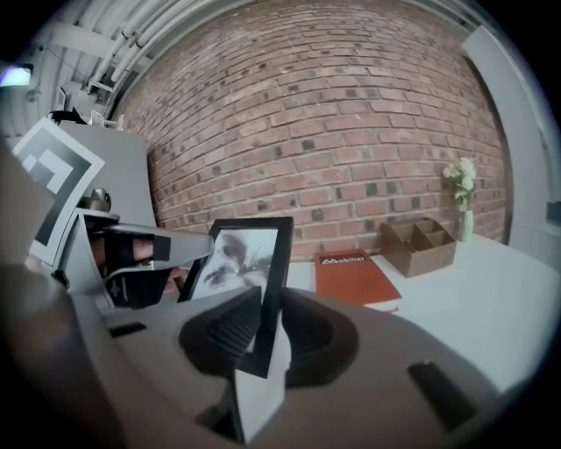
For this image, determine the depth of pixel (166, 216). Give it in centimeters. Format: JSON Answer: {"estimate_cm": 62.0}
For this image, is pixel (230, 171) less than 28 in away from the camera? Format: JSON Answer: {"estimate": true}
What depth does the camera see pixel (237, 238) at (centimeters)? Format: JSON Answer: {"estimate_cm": 14.7}
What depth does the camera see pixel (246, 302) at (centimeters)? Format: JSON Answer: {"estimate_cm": 8.9}
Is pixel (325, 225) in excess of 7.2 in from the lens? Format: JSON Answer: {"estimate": true}
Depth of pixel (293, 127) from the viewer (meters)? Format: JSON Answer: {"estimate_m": 0.383}
